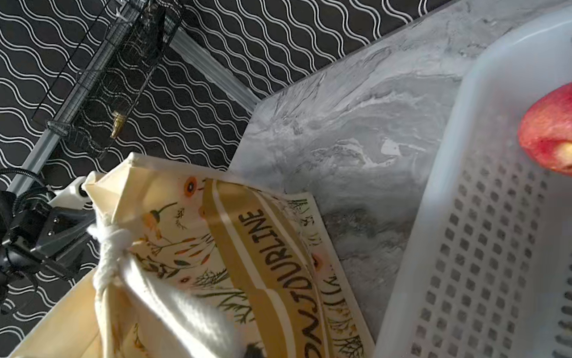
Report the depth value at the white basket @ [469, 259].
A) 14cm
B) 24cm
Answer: B) 24cm
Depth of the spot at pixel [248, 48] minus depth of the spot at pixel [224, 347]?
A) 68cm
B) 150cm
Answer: A) 68cm
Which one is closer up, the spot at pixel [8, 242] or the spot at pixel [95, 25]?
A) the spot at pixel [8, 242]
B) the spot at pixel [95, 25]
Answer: A) the spot at pixel [8, 242]
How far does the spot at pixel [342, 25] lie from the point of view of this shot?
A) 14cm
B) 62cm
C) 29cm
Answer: B) 62cm
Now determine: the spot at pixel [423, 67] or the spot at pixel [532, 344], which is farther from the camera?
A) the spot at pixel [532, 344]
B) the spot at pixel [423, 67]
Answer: B) the spot at pixel [423, 67]
